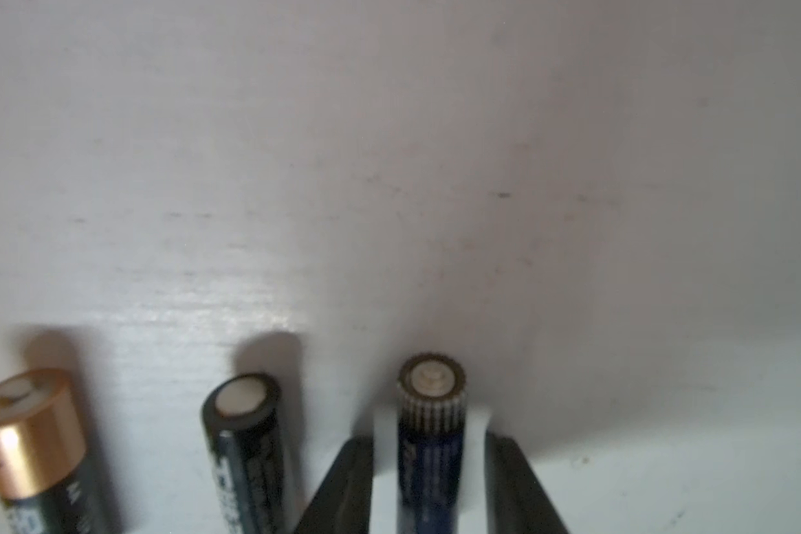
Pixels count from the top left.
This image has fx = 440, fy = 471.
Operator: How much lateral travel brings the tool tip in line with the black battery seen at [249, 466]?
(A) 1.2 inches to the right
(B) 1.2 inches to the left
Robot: B
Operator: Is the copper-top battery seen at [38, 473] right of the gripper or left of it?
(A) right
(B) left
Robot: B
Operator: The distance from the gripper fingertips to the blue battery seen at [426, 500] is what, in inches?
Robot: 0.5 inches
